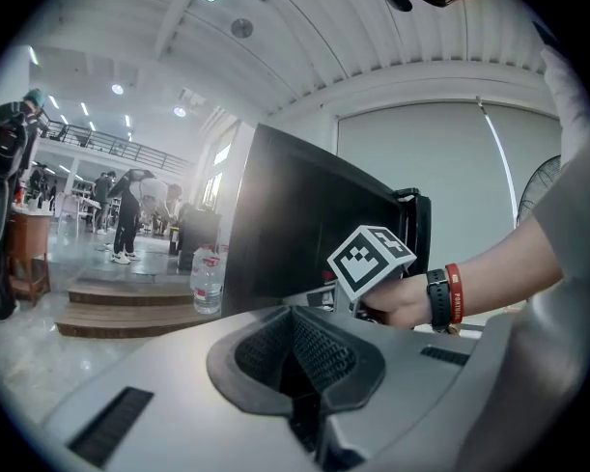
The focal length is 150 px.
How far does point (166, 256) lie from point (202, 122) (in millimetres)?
6173

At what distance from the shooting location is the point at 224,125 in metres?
4.833

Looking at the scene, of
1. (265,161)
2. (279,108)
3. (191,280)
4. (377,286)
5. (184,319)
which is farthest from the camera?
(279,108)

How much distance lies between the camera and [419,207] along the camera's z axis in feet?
0.958

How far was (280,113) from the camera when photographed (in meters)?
2.081

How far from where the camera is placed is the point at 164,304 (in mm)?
1127

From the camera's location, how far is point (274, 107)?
2.057 meters

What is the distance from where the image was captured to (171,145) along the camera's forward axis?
4.214m

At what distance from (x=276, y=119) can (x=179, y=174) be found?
5.086 meters

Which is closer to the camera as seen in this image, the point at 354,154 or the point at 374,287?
the point at 374,287

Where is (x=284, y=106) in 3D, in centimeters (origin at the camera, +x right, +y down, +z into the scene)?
(-16.7, -223.2, 202.8)

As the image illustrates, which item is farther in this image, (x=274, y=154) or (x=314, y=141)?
(x=314, y=141)

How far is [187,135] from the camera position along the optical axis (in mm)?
4556

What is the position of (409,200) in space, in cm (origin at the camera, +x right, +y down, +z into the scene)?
(29.8, -9.2, 32.0)

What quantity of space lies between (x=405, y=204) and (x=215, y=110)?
22.631ft

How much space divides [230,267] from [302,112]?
2.650m

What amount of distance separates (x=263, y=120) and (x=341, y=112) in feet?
4.541

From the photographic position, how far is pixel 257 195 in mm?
177

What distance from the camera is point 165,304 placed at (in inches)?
44.69

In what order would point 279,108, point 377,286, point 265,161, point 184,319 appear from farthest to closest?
point 279,108 > point 184,319 > point 265,161 > point 377,286

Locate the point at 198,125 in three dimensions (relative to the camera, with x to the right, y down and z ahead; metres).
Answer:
(-4.147, -4.799, 4.716)

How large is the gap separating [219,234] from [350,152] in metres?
2.280
